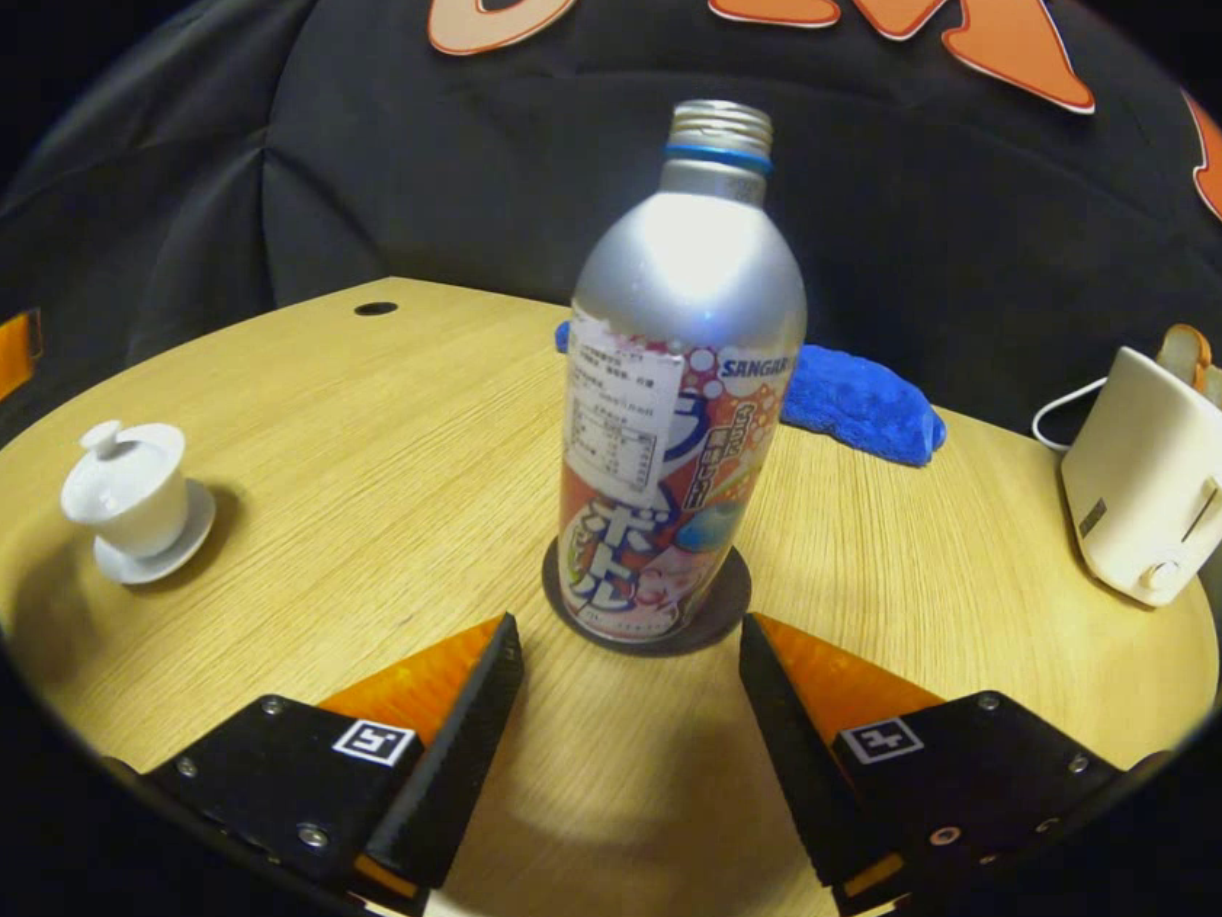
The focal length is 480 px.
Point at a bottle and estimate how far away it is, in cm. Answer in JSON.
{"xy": [689, 316], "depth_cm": 9.2}
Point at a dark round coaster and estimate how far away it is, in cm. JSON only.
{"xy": [721, 613], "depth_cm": 18.2}
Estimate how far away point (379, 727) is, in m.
0.069
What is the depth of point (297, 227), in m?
0.493
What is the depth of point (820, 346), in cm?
43.2
